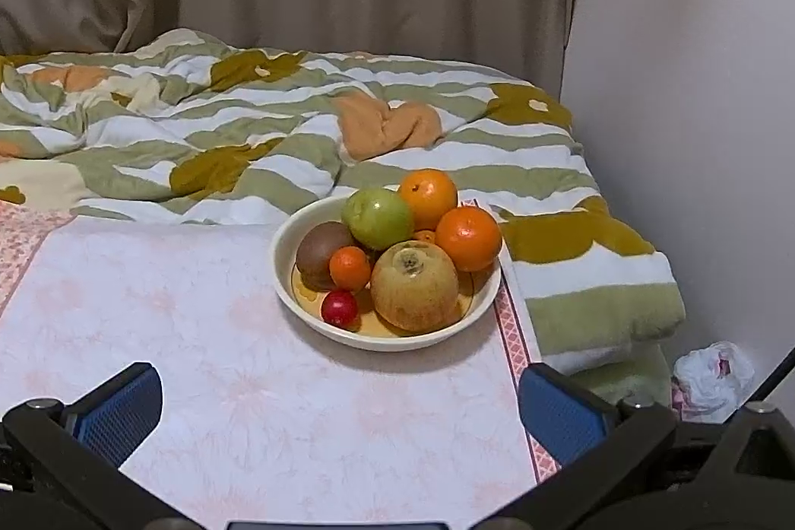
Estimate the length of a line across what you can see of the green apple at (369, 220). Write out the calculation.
True size ~ 5.4 cm
Endpoints: (349, 230), (406, 204)
Apparent size = sqrt((406 - 349)**2 + (230 - 204)**2) = 63 px
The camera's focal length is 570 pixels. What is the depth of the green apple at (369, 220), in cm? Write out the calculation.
Depth = focal length * true size / apparent size = 570 * 5.4 / 63 = 48.9 cm
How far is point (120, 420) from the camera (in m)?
0.11
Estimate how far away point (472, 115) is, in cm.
116.5
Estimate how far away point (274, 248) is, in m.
0.50
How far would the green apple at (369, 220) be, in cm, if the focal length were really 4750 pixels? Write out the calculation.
Depth = focal length * true size / apparent size = 4750 * 5.4 / 63 = 407.1 cm
